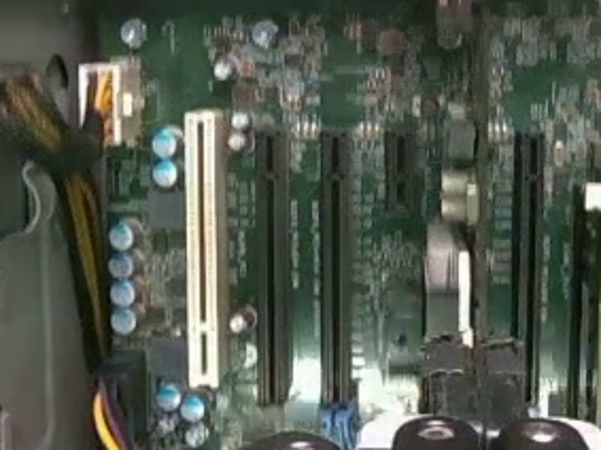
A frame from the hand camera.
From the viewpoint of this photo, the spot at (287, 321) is 278 mm away.
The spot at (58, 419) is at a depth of 269 mm.
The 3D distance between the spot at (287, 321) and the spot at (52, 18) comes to 117 mm.
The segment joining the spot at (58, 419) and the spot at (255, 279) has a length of 70 mm.
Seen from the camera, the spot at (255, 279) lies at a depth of 277 mm.
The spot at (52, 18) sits 249 mm from the camera.
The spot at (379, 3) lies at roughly 255 mm from the camera.
